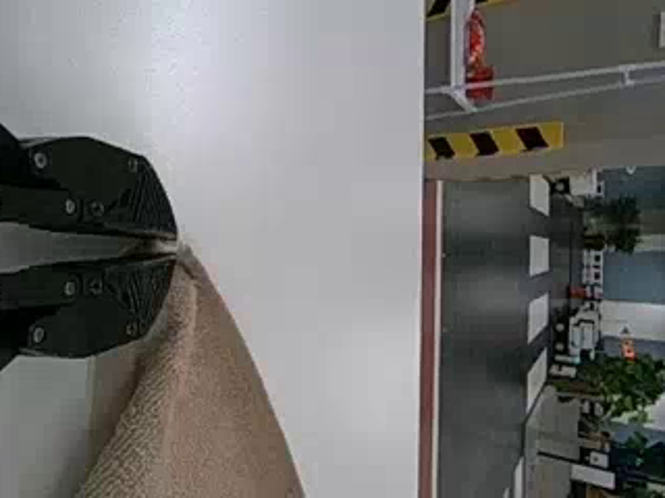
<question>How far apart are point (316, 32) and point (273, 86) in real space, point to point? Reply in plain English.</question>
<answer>Roughly 0.067 metres in a straight line.</answer>
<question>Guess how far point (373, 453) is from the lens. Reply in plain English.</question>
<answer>That's 0.410 metres.</answer>
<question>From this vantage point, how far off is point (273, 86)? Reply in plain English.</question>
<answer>Roughly 0.293 metres from the viewpoint.</answer>
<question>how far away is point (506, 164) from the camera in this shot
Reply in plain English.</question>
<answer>I'd estimate 2.258 metres.</answer>
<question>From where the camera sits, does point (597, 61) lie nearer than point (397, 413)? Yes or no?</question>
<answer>No.</answer>
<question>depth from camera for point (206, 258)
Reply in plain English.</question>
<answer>Point (206, 258) sits about 0.260 metres away.</answer>
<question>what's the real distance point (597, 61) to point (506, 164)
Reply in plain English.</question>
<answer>About 0.657 metres apart.</answer>
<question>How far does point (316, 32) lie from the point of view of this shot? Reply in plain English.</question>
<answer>Close to 0.326 metres.</answer>
